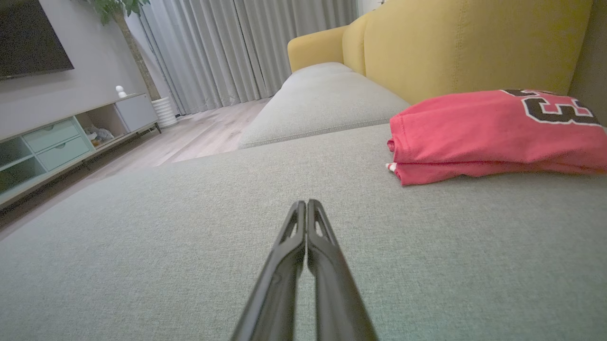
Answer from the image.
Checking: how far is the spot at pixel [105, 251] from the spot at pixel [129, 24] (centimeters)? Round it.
388
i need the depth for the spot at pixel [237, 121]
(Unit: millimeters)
2481
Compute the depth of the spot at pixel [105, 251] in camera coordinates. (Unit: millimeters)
271
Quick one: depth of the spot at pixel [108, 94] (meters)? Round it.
2.45
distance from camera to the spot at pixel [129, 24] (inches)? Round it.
111
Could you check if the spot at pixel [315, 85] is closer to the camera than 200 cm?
yes
